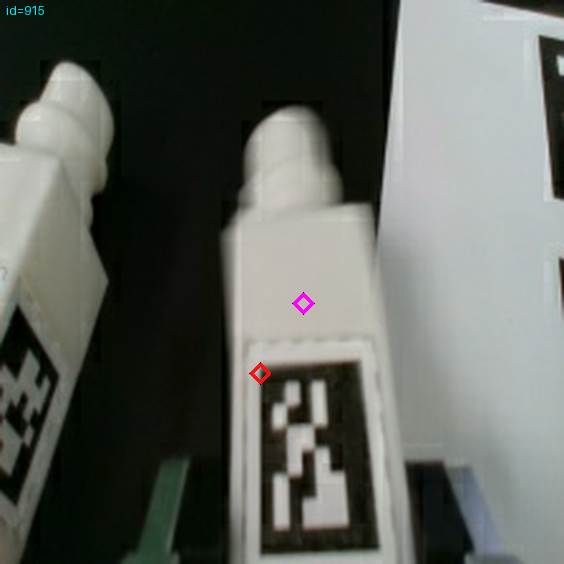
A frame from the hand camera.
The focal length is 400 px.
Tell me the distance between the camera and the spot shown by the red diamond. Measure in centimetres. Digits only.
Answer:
7.5
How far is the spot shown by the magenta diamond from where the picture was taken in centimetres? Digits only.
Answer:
7.9
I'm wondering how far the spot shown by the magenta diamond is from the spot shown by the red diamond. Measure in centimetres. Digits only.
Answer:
1.2
